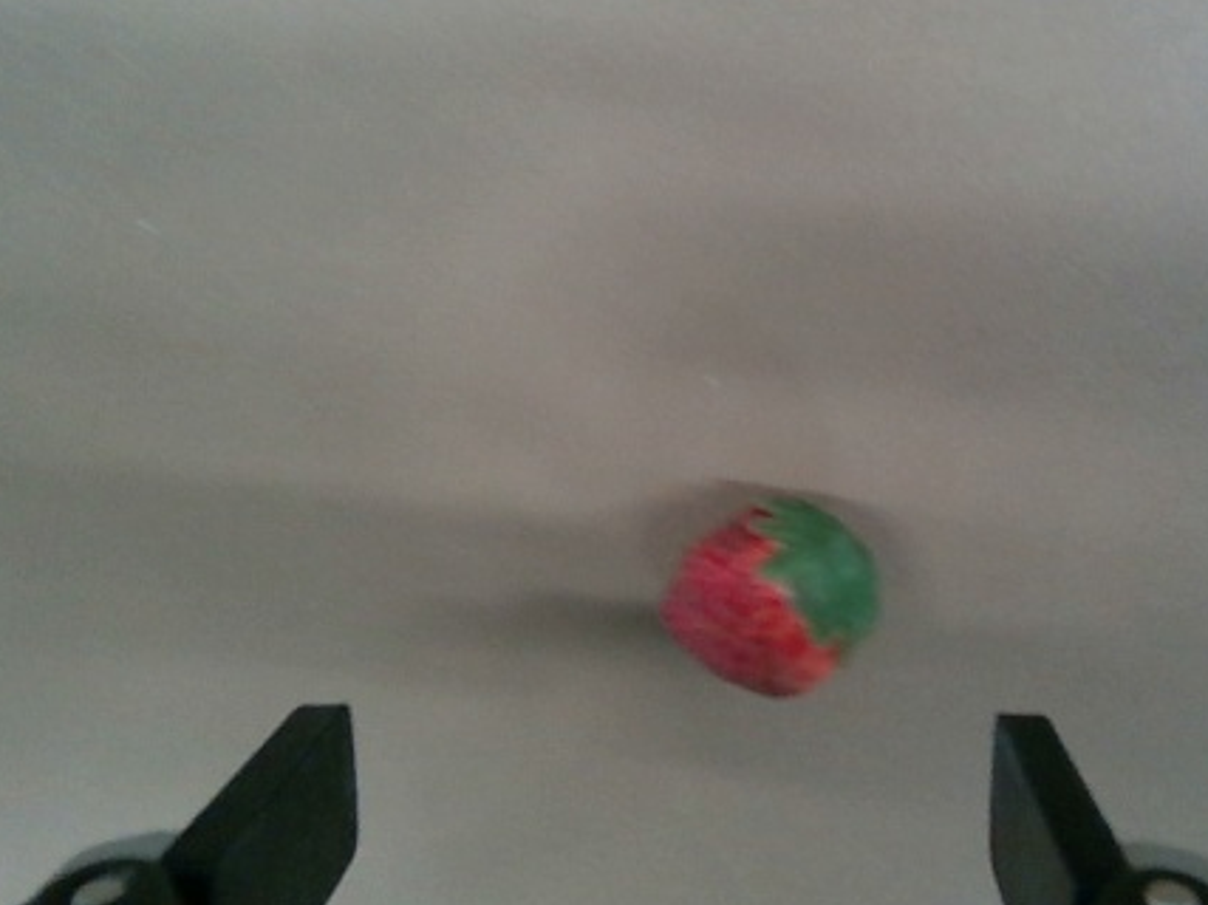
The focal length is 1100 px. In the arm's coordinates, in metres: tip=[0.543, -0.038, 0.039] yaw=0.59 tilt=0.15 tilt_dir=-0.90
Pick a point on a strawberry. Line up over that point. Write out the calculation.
Strawberry: at (770, 600)
Spot straight below the gripper: (690, 648)
Error right in the picture ≈ 0.014 m
Error up in the picture ≈ 0.010 m
Picture right, in the arm's axes = (cos(yaw), sin(yaw)) = (cos(0.59), sin(0.59)) = (0.831, 0.556)
Picture up, in the arm's axes = (-sin(yaw), cos(yaw)) = (-0.556, 0.831)
Move = error right * picture right + error up * picture up = 0.014 * (0.831, 0.556) + 0.010 * (-0.556, 0.831) = (0.006, 0.016) m
Goal = tip + move = (0.543, -0.038) + (0.006, 0.016) = (0.549, -0.022) m
Length of the move = sqrt(0.006^2 + 0.016^2) = 0.017 m
Lined up to begin with (within 0.02 m)? 0.017 < 0.02, so yes
